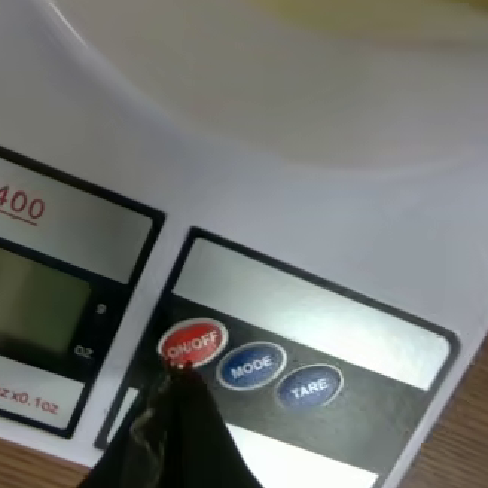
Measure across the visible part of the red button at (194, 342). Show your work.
True size ≈ 1.5 cm
Edge pixels: (159, 342), (226, 342)
Size in pixels = 226 - 159 = 67 px
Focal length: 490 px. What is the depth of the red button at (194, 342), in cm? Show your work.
Distance from the camera = focal length × true size / size in pixels = 490 × 1.5 / 67 = 11.0 cm
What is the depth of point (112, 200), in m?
0.098
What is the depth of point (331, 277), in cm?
10.4
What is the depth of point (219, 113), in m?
0.085
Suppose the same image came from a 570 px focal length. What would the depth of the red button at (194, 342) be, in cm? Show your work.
Distance from the camera = focal length × true size / size in pixels = 570 × 1.5 / 67 = 12.8 cm
